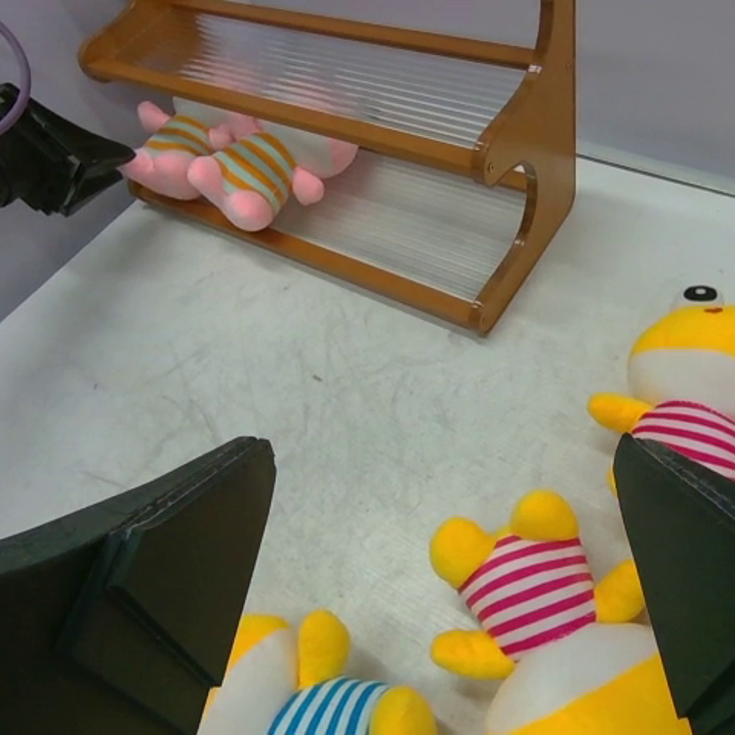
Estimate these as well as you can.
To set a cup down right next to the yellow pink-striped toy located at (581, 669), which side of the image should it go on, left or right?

Right.

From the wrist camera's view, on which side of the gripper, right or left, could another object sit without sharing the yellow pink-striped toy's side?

Left.

